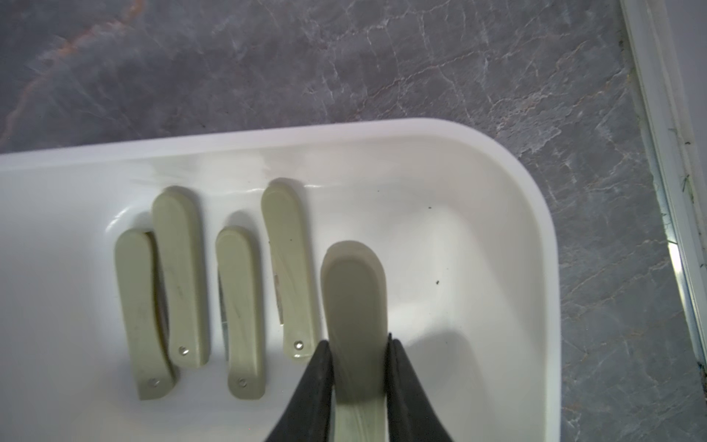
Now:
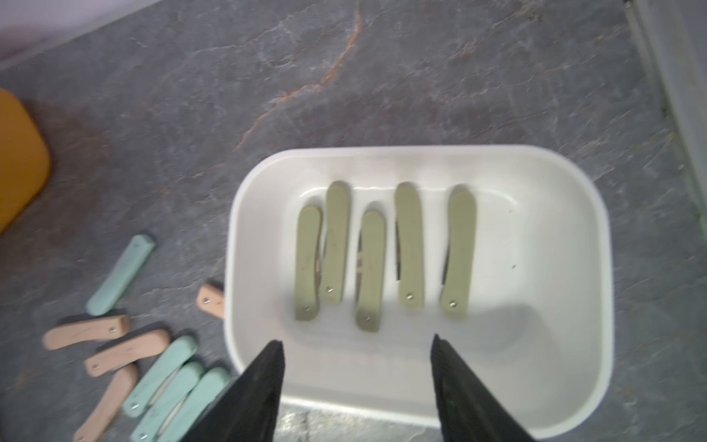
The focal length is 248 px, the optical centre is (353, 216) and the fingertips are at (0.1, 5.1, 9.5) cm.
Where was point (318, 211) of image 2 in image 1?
[147, 239]
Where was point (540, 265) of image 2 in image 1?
[469, 278]
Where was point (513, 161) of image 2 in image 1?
[421, 144]
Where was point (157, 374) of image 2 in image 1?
out of view
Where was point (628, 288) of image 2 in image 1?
[575, 288]
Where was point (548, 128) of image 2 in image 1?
[476, 77]
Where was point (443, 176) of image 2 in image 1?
[334, 167]
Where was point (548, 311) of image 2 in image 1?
[479, 338]
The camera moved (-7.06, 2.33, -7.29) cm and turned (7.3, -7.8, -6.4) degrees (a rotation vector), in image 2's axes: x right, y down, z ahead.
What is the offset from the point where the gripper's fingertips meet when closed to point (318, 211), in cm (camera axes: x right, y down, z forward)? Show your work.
Match in image 1: (147, 239)
Lens distortion: small
With the camera's turn undone = (147, 239) rotated by (-7.3, 7.8, 6.4) degrees = (193, 248)
Shift in x = 193 − 318 = -125 px
Pixels from centre = 193 − 353 = -160 px
Depth = (focal length × move right − pixels from centre × move ahead) ÷ shift = (248 × (-7.06) − (-160) × (-7.29)) ÷ (-125) = (-1750.88 − 1166.4) ÷ (-125) = -2917.28 ÷ (-125) = 23.3 cm
Right of the camera = (x − centre x) × depth ÷ focal length = (318 − 353) × 23.3 ÷ 248 = -3.3 cm
Down from the camera = (y − centre y) × depth ÷ focal length = (211 − 216) × 23.3 ÷ 248 = -0.5 cm
From the fingertips = (right, down, depth) − fingertips = (-3.3, -0.5, 23.3) − (0.1, 5.1, 9.5) = (-3.4, -5.6, 13.8) cm
Between the fingers? no
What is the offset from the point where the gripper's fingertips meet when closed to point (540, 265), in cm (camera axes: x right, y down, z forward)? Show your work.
Match in image 1: (469, 278)
Lens distortion: small
With the camera's turn undone = (469, 278) rotated by (-7.3, 7.8, 6.4) degrees = (509, 336)
Shift in y = 336 − 265 = 71 px
Pixels from centre = 336 − 216 = 120 px
Depth = (focal length × move down − pixels from centre × move ahead) ÷ shift = (248 × 2.33 − 120 × (-7.29)) ÷ 71 = (577.84 − (-874.8)) ÷ 71 = 1452.64 ÷ 71 = 20.5 cm
Right of the camera ≈ 15.5 cm
Down from the camera ≈ 3.8 cm
From the fingertips = (right, down, depth) − fingertips = (15.5, 3.8, 20.5) − (0.1, 5.1, 9.5) = (15.4, -1.3, 11.0) cm
Between the fingers? no
